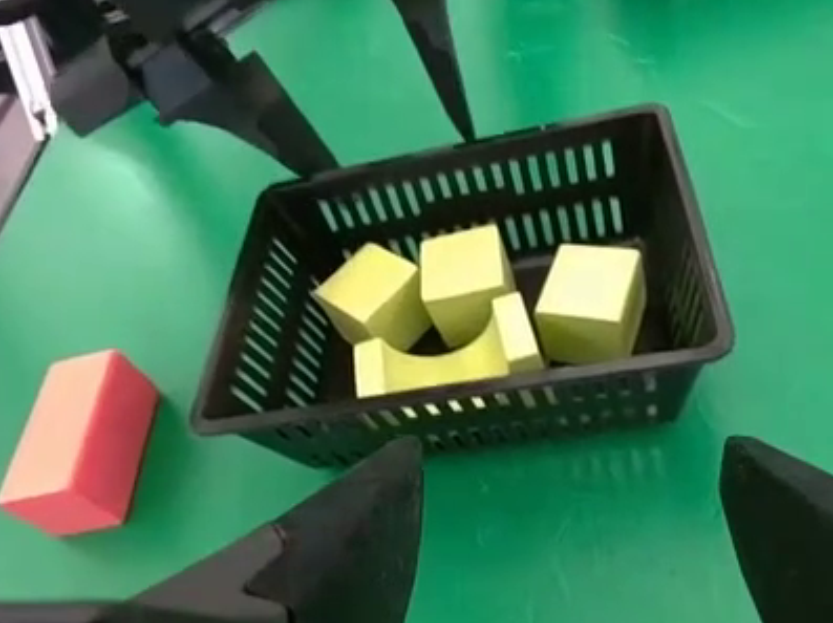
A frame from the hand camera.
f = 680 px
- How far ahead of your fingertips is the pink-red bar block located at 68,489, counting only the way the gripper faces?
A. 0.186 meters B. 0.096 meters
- B
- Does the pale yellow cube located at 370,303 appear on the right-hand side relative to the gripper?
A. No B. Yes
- A
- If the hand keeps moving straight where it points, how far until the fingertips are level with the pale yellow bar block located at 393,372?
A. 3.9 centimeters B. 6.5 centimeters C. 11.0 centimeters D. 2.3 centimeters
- C
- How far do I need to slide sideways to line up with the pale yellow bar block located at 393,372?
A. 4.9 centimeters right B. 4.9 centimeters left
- B
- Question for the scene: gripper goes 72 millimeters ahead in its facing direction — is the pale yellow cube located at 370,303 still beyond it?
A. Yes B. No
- A
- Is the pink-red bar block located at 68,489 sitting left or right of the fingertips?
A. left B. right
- A
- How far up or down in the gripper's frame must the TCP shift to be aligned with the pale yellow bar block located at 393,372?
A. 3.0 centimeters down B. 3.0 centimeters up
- A
